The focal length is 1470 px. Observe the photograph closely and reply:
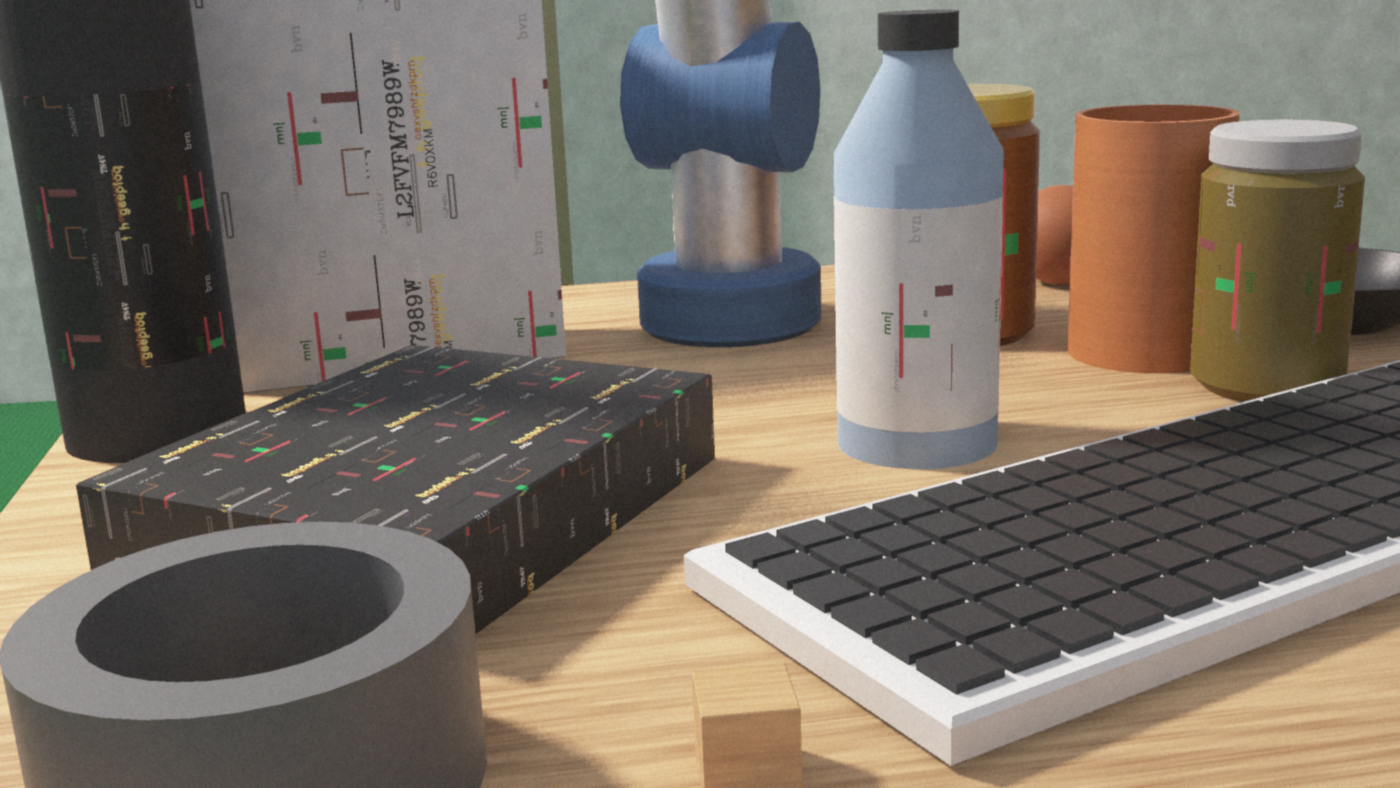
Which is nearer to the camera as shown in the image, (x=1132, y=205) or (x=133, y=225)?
(x=133, y=225)

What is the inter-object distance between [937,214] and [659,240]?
3424 millimetres

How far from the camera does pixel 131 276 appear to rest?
0.590 metres

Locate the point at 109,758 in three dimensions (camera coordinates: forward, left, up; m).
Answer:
(0.308, 0.123, -0.076)

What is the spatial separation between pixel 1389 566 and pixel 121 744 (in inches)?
13.75

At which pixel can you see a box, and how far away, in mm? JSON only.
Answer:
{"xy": [429, 462], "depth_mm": 487}

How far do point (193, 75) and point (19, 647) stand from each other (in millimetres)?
327

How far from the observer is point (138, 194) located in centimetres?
58.4

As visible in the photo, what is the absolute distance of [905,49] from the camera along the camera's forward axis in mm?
537

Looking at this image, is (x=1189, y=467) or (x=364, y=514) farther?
(x=1189, y=467)

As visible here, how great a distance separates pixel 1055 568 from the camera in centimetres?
43.2

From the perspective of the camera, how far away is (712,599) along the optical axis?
0.453 metres

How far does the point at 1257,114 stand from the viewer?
3.899 metres

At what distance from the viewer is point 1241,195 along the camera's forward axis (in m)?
0.601

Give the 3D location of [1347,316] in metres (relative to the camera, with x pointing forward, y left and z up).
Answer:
(0.615, -0.270, 0.032)

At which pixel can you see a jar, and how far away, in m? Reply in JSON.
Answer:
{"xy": [1276, 256], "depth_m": 0.599}

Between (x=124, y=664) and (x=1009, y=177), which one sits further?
(x=1009, y=177)

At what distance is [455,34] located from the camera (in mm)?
684

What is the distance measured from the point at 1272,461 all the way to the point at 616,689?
0.250 m
